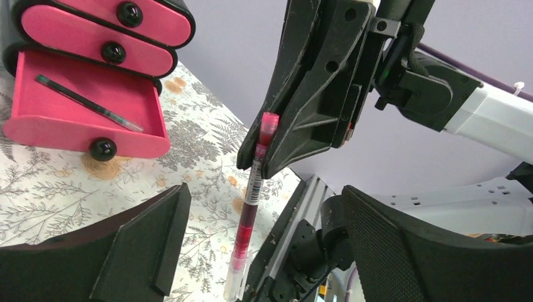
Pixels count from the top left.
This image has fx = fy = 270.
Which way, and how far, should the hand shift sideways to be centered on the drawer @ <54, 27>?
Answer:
It comes to 25.1 cm to the left.
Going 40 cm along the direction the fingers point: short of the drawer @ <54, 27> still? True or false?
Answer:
False.
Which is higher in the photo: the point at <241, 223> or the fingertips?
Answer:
The fingertips are higher in the photo.
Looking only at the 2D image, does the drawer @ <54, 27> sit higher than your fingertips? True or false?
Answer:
True.
